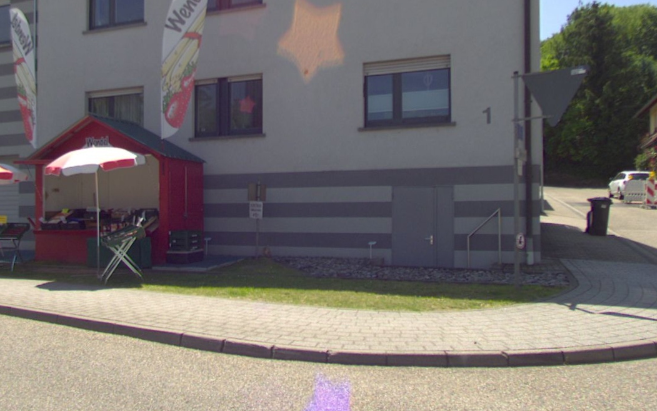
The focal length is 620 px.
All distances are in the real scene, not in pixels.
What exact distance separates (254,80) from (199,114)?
1.55 m

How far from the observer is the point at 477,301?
8159 millimetres

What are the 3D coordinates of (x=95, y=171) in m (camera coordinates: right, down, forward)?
(-3.81, -0.54, 9.82)

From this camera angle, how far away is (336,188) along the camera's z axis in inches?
503

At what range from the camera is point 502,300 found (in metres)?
8.24

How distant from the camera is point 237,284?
9.68m

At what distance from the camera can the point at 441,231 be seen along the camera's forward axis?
39.9 ft

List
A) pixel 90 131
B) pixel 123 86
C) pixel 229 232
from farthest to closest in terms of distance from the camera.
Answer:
pixel 123 86 > pixel 229 232 > pixel 90 131

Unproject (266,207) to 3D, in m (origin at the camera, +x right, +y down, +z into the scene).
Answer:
(-1.29, 0.04, 12.80)

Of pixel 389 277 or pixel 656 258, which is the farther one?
pixel 656 258

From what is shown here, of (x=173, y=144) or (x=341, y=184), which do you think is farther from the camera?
(x=173, y=144)

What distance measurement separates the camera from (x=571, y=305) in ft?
25.6

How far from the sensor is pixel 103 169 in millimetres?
9850

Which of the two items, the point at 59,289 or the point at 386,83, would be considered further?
the point at 386,83

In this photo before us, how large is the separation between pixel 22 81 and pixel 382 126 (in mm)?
7988

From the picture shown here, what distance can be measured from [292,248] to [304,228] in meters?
0.48

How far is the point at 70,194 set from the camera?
45.4ft

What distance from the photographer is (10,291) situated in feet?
30.1

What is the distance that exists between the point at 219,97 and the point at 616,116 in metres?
50.9

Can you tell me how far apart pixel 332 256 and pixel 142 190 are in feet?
14.9

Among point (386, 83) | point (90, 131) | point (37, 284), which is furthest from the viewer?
point (386, 83)

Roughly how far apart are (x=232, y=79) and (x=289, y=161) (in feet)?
7.53

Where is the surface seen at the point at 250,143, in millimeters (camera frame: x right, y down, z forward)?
(-1690, -1302, 13371)
